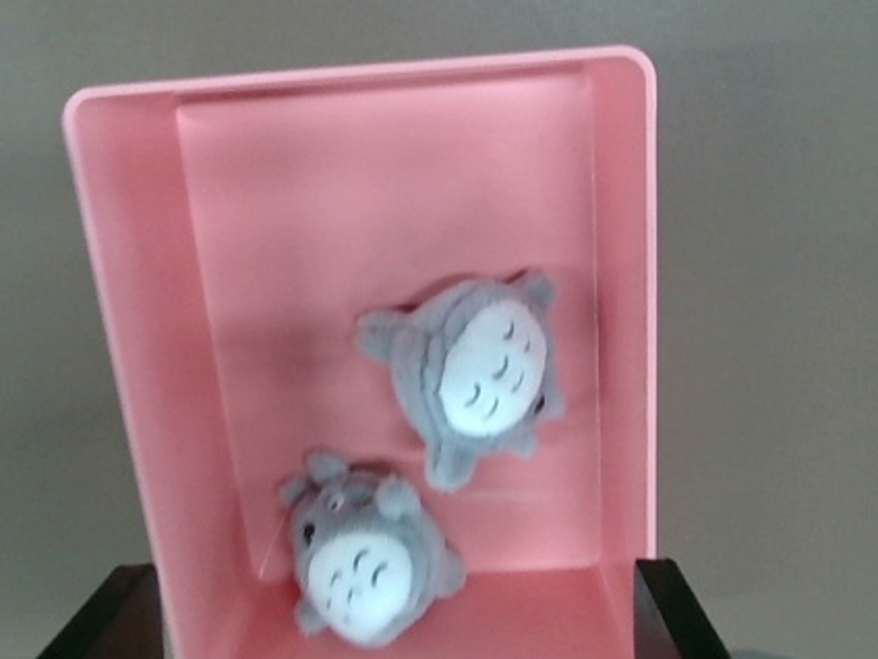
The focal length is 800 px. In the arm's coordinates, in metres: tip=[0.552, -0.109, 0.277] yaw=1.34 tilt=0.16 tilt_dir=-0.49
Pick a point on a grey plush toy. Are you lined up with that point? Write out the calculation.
Grey plush toy: at (471, 357)
Where the gripper would land: (446, 250)
Gap right in the picture ≈ 0.014 m
Gap up in the picture ≈ -0.036 m
Picture right, in the arm's axes = (cos(yaw), sin(yaw)) = (cos(1.34), sin(1.34)) = (0.229, 0.973)
Picture up, in the arm's axes = (-sin(yaw), cos(yaw)) = (-0.973, 0.229)
Move = gap right * picture right + gap up * picture up = 0.014 * (0.229, 0.973) + (-0.036) * (-0.973, 0.229) = (0.038, 0.005) m
Goal = tip + move = (0.552, -0.109) + (0.038, 0.005) = (0.590, -0.104) m
Distance to move = sqrt(0.038^2 + 0.005^2) = 0.038 m
Lined up (within 0.02 m)? 0.038 >= 0.02, so no
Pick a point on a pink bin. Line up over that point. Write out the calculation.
Pink bin: at (268, 206)
Where the gripper would land: (446, 250)
Gap right in the picture ≈ -0.097 m
Gap up in the picture ≈ 0.024 m
Picture right, in the arm's axes = (cos(yaw), sin(yaw)) = (cos(1.34), sin(1.34)) = (0.229, 0.973)
Picture up, in the arm's axes = (-sin(yaw), cos(yaw)) = (-0.973, 0.229)
Move = gap right * picture right + gap up * picture up = -0.097 * (0.229, 0.973) + 0.024 * (-0.973, 0.229) = (-0.046, -0.089) m
Goal = tip + move = (0.552, -0.109) + (-0.046, -0.089) = (0.506, -0.198) m
Distance to move = sqrt((-0.046)^2 + (-0.089)^2) = 0.100 m
Already lined up (within 0.02 m)? 0.100 >= 0.02, so no
